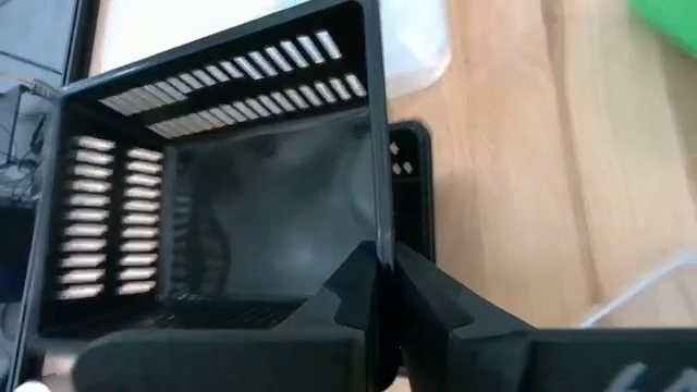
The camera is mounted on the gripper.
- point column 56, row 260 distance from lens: 149 millimetres
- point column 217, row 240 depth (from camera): 177 millimetres
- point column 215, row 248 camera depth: 177 millimetres
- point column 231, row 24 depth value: 334 millimetres
